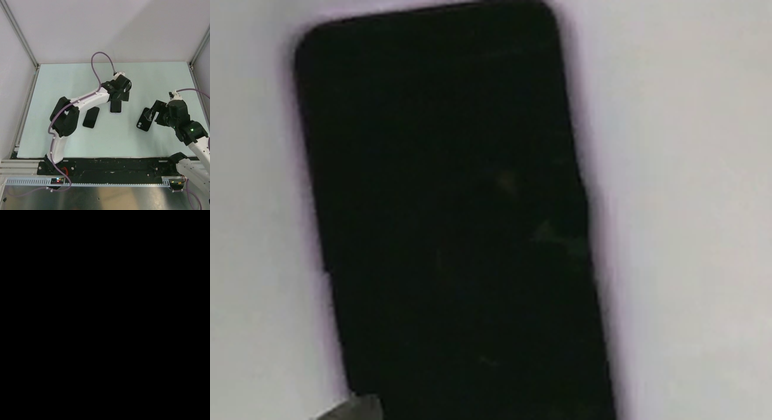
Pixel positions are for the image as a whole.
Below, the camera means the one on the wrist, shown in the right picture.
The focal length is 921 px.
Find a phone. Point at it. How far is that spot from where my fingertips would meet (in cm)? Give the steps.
Where the fingertips would meet: pixel (614, 408), depth ≈ 14.9 cm
Phone: pixel (463, 289), depth ≈ 23.2 cm
Ahead = object depth − fingertip depth = 23.2 − 14.9 = 8.3 cm
Right of the fingertips ≈ -3.9 cm
Down from the fingertips ≈ -2.1 cm
Total distance = √(ahead² + right² + down²) = √(8.3² + (-3.9)² + (-2.1)²) = 9.4 cm
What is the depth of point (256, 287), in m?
0.23
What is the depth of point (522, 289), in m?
0.23
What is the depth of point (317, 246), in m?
0.23
